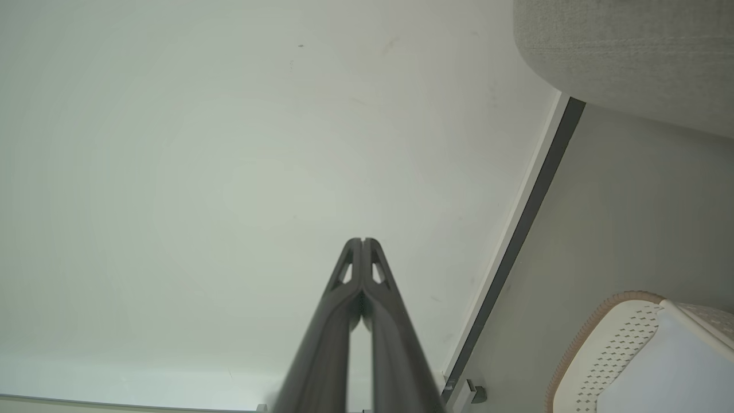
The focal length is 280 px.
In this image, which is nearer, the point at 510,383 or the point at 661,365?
the point at 661,365

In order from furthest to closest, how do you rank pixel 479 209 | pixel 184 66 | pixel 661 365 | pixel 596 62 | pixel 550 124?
pixel 479 209
pixel 550 124
pixel 184 66
pixel 661 365
pixel 596 62

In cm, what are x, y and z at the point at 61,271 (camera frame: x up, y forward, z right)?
(-11.5, 72.5, -83.0)

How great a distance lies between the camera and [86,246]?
69.0cm

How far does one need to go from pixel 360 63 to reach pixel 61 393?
159.3cm

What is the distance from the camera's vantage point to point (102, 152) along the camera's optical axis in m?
0.577

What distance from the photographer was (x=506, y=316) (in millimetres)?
818

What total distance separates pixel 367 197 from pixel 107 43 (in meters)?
0.571

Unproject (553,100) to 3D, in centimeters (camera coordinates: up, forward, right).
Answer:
(27.2, 57.9, 39.3)

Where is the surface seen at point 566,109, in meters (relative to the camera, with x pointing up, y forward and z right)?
(0.254, 0.579, 0.421)

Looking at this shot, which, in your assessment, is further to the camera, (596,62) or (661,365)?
(661,365)

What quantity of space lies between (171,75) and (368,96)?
0.373m

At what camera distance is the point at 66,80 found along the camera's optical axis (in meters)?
0.499

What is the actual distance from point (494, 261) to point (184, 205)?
2.667 ft

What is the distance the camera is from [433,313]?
896 millimetres

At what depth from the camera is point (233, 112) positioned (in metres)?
0.555

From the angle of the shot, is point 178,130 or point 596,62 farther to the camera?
point 178,130

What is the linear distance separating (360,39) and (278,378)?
3.555ft

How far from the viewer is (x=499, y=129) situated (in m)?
0.607

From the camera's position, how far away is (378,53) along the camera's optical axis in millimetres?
517

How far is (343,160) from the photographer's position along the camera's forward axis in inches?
24.46

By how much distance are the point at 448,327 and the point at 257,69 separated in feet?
2.927

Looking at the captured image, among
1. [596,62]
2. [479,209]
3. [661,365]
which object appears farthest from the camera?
[479,209]
